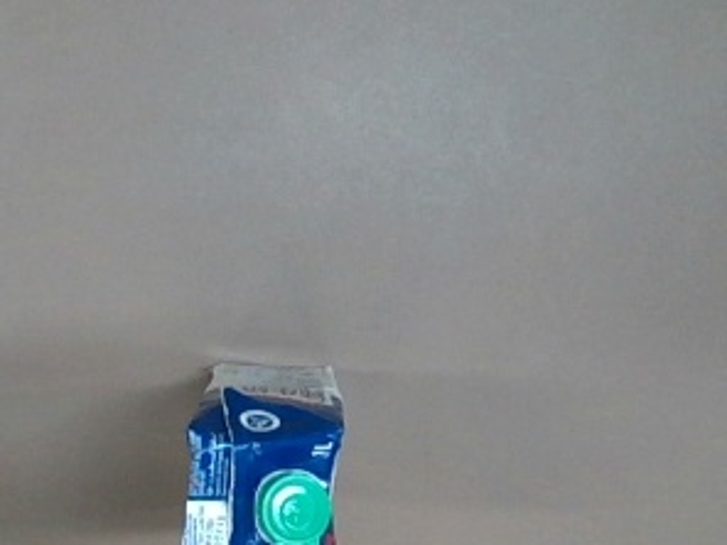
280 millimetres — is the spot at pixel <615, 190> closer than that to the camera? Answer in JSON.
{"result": false}

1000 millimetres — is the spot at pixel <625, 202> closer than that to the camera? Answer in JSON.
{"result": true}

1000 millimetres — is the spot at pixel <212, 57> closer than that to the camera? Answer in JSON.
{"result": true}

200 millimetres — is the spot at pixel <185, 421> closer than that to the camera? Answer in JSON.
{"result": false}

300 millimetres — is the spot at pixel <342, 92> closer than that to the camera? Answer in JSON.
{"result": false}

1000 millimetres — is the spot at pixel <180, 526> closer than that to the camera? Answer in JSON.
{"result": true}

